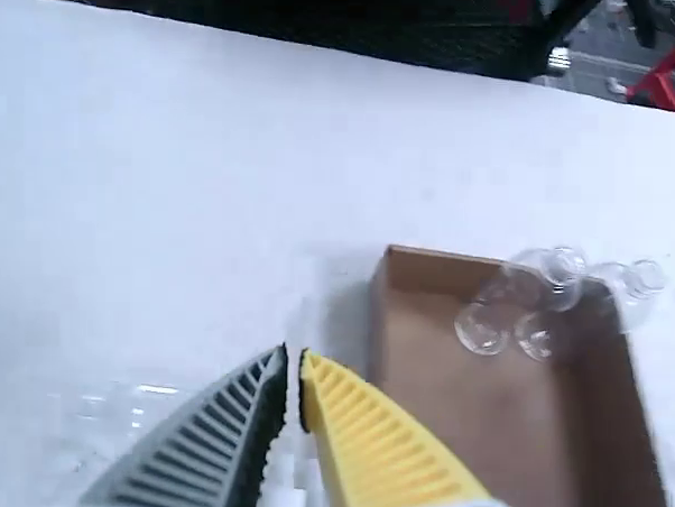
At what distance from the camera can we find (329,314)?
321 millimetres

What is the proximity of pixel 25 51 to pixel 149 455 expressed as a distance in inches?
13.71

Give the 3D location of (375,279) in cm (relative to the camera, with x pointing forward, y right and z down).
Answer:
(31.9, 2.3, 1.6)

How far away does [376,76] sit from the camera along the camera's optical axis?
0.396m

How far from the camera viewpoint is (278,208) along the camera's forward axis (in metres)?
0.339

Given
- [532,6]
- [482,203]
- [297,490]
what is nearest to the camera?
[297,490]

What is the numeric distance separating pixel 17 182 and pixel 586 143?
1.360 feet

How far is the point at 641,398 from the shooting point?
28.1cm

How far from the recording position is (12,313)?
286 millimetres

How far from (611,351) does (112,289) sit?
29.6cm

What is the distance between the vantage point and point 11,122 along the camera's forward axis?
1.047 feet

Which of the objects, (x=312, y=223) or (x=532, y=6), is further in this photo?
(x=532, y=6)

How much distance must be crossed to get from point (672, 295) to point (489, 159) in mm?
166

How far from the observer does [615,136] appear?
42.6 centimetres

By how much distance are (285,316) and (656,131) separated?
351 mm

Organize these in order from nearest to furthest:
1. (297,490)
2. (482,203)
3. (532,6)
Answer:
(297,490) → (482,203) → (532,6)

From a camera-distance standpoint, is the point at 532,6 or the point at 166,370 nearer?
the point at 166,370

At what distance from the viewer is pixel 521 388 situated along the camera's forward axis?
33.8cm

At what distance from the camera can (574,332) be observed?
13.08 inches

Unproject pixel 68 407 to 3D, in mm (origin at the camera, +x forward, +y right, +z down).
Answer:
(276, -147, 85)

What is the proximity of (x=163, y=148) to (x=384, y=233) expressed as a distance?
159 mm

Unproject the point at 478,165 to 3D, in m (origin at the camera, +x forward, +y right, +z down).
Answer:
(0.388, 0.106, -0.066)
